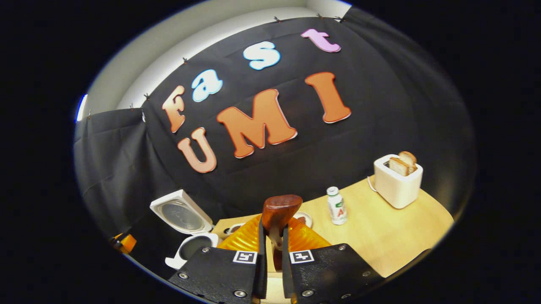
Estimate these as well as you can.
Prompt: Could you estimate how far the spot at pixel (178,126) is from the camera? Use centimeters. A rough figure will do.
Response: The camera is separated from the spot at pixel (178,126) by 79 centimeters.

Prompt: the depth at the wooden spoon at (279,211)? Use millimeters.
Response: From the viewpoint of this photo, the wooden spoon at (279,211) is 91 millimeters away.

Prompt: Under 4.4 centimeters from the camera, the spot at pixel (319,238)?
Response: No.

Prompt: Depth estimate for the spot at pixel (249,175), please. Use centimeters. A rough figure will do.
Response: The z-distance from the camera to the spot at pixel (249,175) is 80 centimeters.

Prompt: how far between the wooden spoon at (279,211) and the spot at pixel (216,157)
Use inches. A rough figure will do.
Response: In the real scene, the wooden spoon at (279,211) and the spot at pixel (216,157) are separated by 31 inches, point to point.

